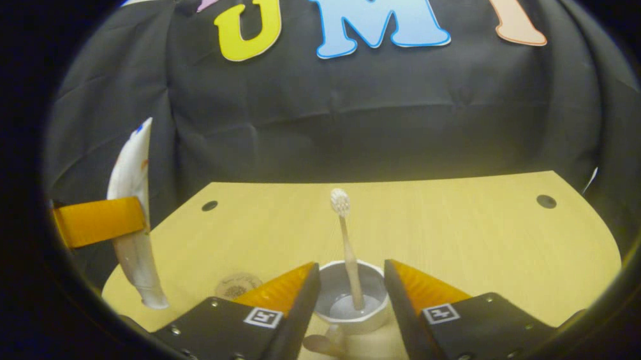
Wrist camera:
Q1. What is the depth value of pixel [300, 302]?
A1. 0.095m

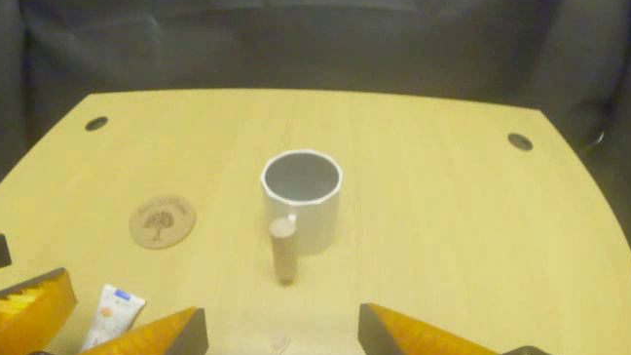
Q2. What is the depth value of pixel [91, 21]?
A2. 0.594m

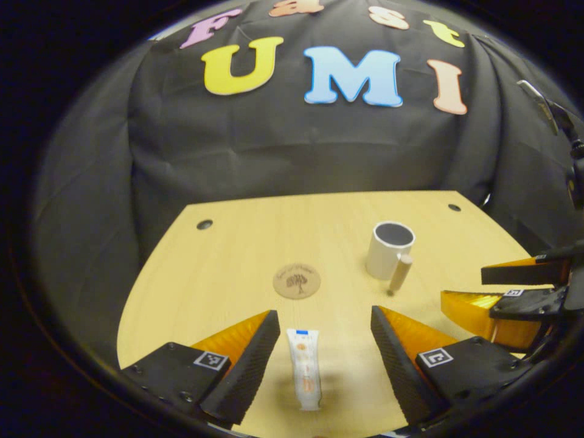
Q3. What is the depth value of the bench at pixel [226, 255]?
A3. 0.517m

